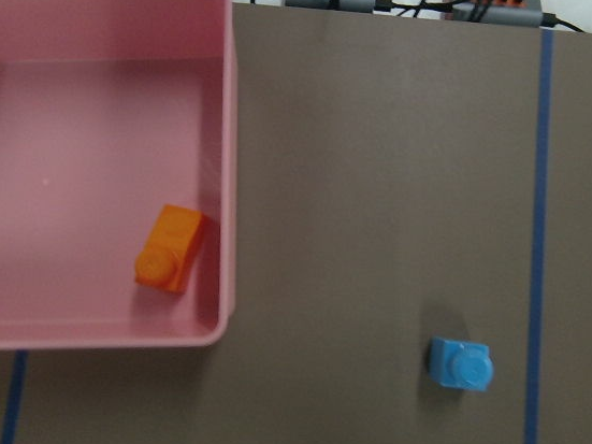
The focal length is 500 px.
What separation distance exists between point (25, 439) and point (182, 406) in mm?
119

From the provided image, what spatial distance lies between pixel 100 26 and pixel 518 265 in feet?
1.23

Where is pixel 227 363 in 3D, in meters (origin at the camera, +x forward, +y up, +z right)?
(0.386, -0.109, -0.053)

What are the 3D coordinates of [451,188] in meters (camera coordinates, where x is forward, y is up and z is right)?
(0.403, 0.027, 0.128)

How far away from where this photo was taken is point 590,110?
1.350 feet

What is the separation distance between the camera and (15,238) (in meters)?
0.40

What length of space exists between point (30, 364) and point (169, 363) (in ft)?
0.35

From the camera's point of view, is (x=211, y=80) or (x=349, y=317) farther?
(x=211, y=80)

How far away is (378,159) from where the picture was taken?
1.339 feet

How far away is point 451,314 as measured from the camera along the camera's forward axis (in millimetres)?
389

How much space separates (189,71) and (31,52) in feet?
0.43

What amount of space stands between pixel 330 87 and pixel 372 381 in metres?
0.24

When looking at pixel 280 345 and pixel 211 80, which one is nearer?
pixel 280 345

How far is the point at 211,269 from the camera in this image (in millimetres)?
394

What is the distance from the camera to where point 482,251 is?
1.298ft

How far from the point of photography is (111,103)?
1.372 feet

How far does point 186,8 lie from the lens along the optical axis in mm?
358

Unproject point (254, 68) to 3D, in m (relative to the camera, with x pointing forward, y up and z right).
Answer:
(0.422, 0.131, -0.036)

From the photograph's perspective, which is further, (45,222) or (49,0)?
(45,222)

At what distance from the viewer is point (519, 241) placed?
1.300 feet

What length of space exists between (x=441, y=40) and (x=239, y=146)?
0.20 m
